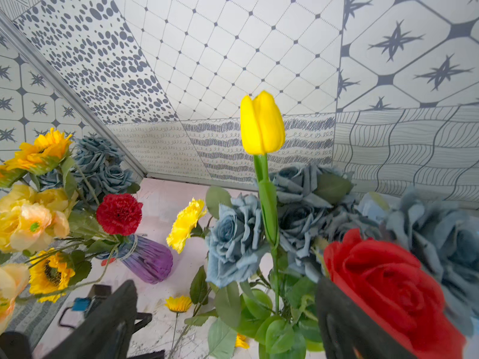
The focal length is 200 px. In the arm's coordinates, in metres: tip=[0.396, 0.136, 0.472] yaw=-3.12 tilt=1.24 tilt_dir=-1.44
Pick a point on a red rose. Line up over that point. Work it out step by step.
Red rose: pixel (383, 289)
Spot straight below the gripper: (279, 348)
Gap right in the image ≈ 0.080 m
Gap up in the image ≈ 0.007 m
Image right, in the arm's axes = (cos(yaw), sin(yaw)) = (cos(-3.12), sin(-3.12)) = (-1.000, -0.022)
Image up, in the arm's axes = (-sin(yaw), cos(yaw)) = (0.022, -1.000)
Move = gap right × image right + gap up × image up = 0.080 × (-1.000, -0.022) + 0.007 × (0.022, -1.000) = (-0.080, -0.009) m
Goal = tip + move = (0.396, 0.136) + (-0.080, -0.009) = (0.316, 0.127) m
Length of the move = √((-0.080)² + (-0.009)²) = 0.081 m
Already lined up (within 0.02 m)? 0.081 ≥ 0.02, so no
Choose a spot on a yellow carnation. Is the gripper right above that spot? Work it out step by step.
Yellow carnation: pixel (185, 224)
Spot straight below the gripper: (279, 348)
Gap right in the image ≈ -0.088 m
Gap up in the image ≈ 0.110 m
Image right, in the arm's axes = (cos(yaw), sin(yaw)) = (cos(-3.12), sin(-3.12)) = (-1.000, -0.022)
Image up, in the arm's axes = (-sin(yaw), cos(yaw)) = (0.022, -1.000)
Move = gap right × image right + gap up × image up = -0.088 × (-1.000, -0.022) + 0.110 × (0.022, -1.000) = (0.090, -0.108) m
Goal = tip + move = (0.396, 0.136) + (0.090, -0.108) = (0.486, 0.028) m
Length of the move = √(0.090² + (-0.108)²) = 0.141 m
Lined up (within 0.02 m)? 0.141 ≥ 0.02, so no
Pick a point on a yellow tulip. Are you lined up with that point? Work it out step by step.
Yellow tulip: pixel (261, 124)
Spot straight below the gripper: (279, 348)
Gap right in the image ≈ 0.032 m (as if seen from straight overhead; perspective puts the point's pixel left of the landing spot)
Gap up in the image ≈ 0.098 m
Image right, in the arm's axes = (cos(yaw), sin(yaw)) = (cos(-3.12), sin(-3.12)) = (-1.000, -0.022)
Image up, in the arm's axes = (-sin(yaw), cos(yaw)) = (0.022, -1.000)
Move = gap right × image right + gap up × image up = 0.032 × (-1.000, -0.022) + 0.098 × (0.022, -1.000) = (-0.030, -0.099) m
Goal = tip + move = (0.396, 0.136) + (-0.030, -0.099) = (0.366, 0.037) m
Length of the move = √((-0.030)² + (-0.099)²) = 0.103 m
Lined up (within 0.02 m)? 0.103 ≥ 0.02, so no
